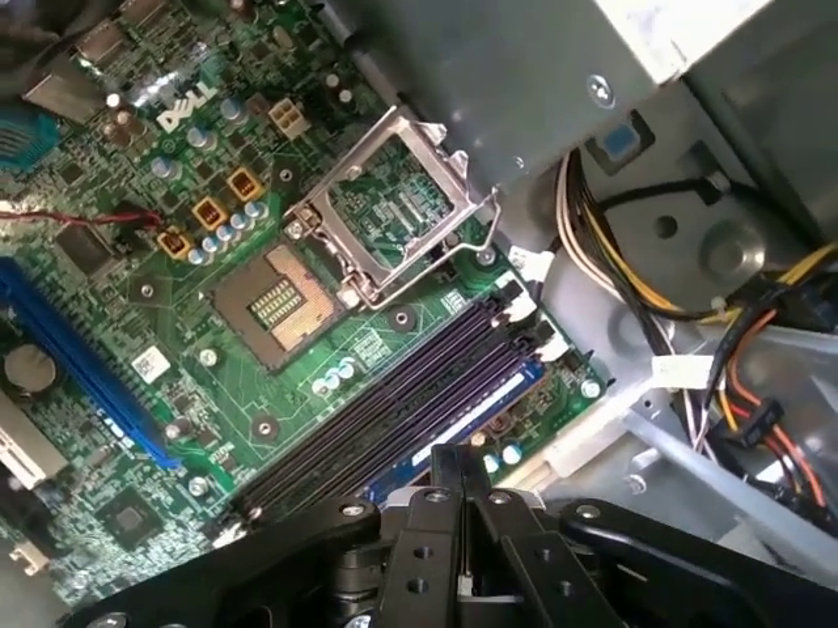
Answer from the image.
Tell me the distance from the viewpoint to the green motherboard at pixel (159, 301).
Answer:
21.4 cm.
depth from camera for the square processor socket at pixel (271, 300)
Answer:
21.5 cm.
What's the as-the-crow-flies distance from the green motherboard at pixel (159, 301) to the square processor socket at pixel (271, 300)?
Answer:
4.7 cm.
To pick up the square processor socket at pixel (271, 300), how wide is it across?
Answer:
3.9 cm.
